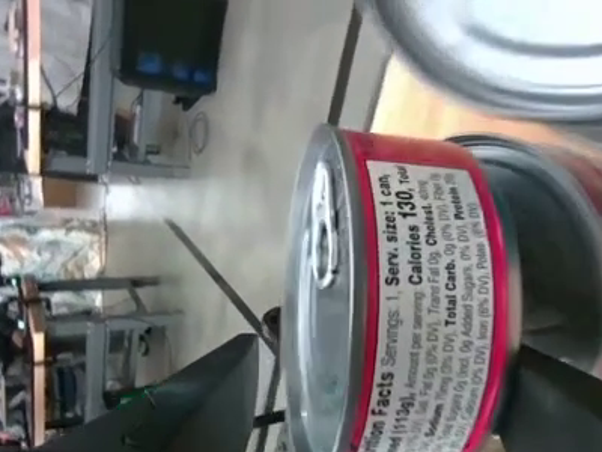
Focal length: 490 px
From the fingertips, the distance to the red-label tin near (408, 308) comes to 2.6 centimetres.
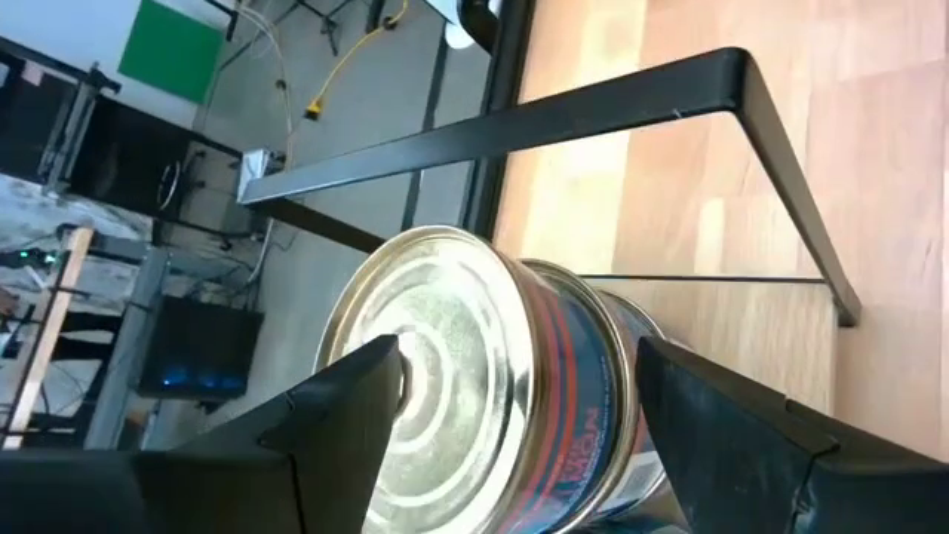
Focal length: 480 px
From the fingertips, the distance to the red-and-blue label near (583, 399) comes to 1.6 centimetres.
